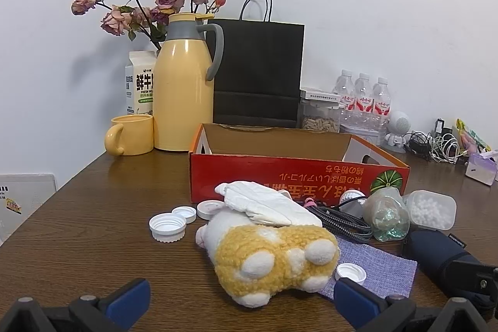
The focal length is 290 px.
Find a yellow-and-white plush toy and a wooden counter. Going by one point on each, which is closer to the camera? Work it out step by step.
Yellow-and-white plush toy: pixel (271, 255), depth ≈ 21.0 cm
Wooden counter: pixel (89, 198), depth ≈ 39.4 cm
Comparison: 21.0 < 39.4
Closer: yellow-and-white plush toy
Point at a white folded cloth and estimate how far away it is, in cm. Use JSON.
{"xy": [267, 204], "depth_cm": 28.6}
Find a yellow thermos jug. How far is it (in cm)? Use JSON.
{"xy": [184, 86], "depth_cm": 55.9}
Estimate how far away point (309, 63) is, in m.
0.777
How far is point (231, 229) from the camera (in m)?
0.239
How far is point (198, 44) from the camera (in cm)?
54.4
